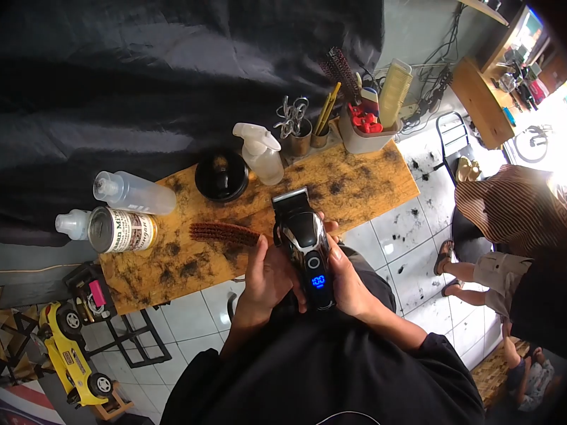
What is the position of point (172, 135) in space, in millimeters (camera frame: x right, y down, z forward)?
(-170, -121, 291)

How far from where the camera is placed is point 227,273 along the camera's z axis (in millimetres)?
398

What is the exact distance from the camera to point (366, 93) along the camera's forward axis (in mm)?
268

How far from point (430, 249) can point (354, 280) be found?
1.332m

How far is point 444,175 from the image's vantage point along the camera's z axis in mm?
1192

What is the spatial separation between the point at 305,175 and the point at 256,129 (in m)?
0.200

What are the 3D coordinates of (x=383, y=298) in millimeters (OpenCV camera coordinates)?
(224, 186, 416)

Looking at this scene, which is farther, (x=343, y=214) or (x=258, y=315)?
(x=343, y=214)

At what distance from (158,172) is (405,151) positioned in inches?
59.05

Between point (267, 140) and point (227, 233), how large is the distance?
0.640 ft

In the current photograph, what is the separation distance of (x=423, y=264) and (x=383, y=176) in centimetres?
115.1

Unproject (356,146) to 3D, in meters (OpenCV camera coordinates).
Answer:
(0.135, -0.120, 0.372)

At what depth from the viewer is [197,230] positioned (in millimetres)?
375

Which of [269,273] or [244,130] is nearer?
[244,130]

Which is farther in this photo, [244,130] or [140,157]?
[140,157]

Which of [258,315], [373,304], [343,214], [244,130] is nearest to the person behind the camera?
[244,130]

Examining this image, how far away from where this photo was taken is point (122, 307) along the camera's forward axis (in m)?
0.399

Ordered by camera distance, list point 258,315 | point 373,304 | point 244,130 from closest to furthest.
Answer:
point 244,130 → point 373,304 → point 258,315

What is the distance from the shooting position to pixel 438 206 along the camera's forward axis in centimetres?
122.5

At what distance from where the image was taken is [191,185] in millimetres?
422

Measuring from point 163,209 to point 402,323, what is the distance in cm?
50.3

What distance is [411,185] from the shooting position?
397 mm

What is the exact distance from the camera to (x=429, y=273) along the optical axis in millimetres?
1181
